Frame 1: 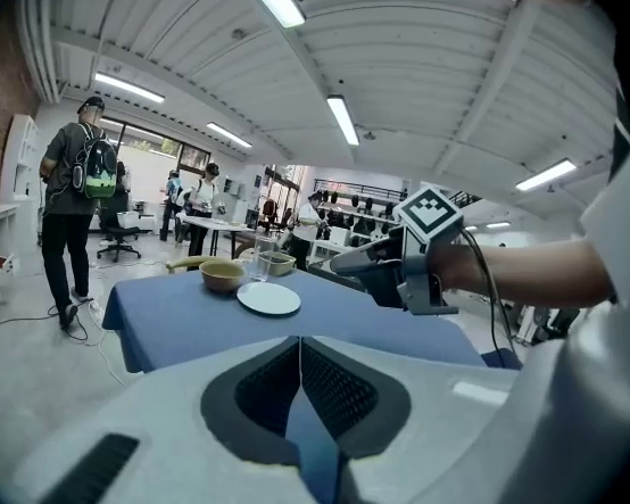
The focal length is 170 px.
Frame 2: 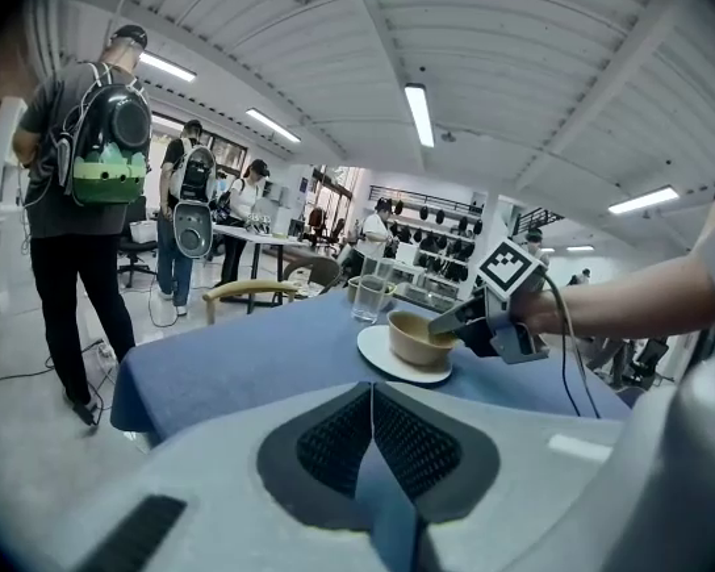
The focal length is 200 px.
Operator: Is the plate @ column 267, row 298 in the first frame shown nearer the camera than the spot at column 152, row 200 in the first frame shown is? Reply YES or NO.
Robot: YES
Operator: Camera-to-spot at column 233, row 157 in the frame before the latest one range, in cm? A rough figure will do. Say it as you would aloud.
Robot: four hundred fifty centimetres
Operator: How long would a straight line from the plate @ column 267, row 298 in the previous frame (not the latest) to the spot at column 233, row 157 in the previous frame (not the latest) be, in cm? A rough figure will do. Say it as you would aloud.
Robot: five hundred fifty-nine centimetres
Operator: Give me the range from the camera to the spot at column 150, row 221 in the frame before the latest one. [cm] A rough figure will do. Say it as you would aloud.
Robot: three hundred thirteen centimetres
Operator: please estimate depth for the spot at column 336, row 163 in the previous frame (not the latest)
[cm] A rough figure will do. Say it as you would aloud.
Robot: four hundred twenty-one centimetres
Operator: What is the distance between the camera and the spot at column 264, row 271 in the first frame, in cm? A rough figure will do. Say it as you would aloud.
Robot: fifty-one centimetres
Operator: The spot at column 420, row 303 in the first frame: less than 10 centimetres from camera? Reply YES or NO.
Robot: NO
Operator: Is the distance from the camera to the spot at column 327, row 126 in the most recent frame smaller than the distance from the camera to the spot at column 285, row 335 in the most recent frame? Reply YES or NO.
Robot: NO
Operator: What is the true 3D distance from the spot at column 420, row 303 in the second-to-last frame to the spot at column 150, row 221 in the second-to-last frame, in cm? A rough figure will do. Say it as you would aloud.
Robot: five hundred fifteen centimetres
